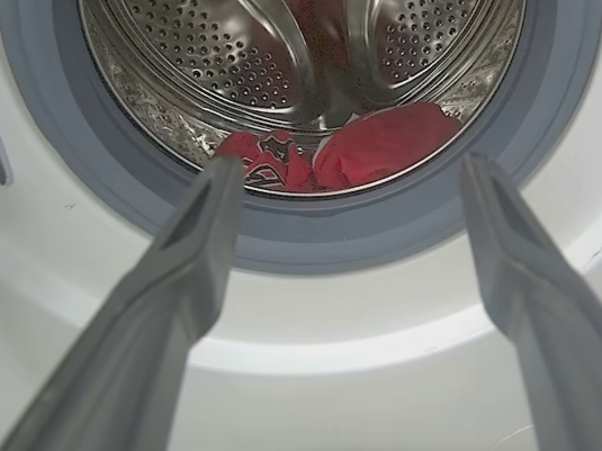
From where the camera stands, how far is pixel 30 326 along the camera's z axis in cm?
41.4

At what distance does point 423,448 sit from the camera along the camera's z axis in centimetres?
51.3

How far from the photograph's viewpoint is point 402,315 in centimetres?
43.7

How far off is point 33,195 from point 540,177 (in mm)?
332

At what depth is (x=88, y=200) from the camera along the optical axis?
14.80 inches

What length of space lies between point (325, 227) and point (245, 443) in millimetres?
207

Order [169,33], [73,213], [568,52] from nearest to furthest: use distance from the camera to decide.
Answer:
[568,52] < [73,213] < [169,33]

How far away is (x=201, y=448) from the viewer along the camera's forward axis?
1.655ft

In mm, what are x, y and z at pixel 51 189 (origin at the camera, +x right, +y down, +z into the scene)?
(-157, -24, 370)

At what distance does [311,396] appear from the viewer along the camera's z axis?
0.465m

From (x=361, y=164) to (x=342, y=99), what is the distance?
0.232m

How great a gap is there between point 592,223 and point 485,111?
0.109 meters

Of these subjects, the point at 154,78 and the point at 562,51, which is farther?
the point at 154,78

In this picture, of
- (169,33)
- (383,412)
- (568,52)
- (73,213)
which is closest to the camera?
(568,52)

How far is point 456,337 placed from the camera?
0.430 meters

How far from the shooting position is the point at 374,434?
1.640 ft

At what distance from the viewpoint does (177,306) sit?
85 millimetres

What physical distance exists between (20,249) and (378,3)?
482 mm

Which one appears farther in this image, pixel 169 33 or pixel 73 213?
pixel 169 33

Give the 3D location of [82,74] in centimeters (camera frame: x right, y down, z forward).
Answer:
(-13.6, -9.4, 35.2)

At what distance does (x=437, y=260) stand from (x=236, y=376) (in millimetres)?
174

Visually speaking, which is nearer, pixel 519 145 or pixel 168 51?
pixel 519 145

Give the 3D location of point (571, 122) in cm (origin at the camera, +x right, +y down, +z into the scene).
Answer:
(17.5, -6.6, 33.9)
